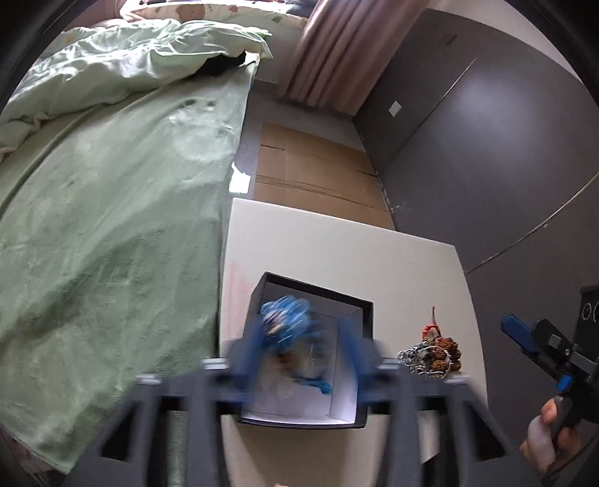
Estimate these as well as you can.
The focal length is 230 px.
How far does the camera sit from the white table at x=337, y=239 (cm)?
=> 29.8 centimeters.
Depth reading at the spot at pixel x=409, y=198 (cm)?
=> Roughly 98.5 centimeters from the viewpoint.
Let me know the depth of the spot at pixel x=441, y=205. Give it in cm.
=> Somewhere near 80.0 centimeters.
